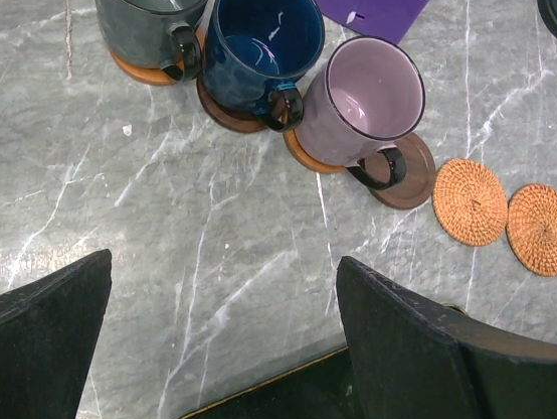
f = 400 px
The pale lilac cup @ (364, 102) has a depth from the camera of thirty-nine centimetres.
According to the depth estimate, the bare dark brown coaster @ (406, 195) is forty-one centimetres from the camera.
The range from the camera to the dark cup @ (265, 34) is thirty-six centimetres.
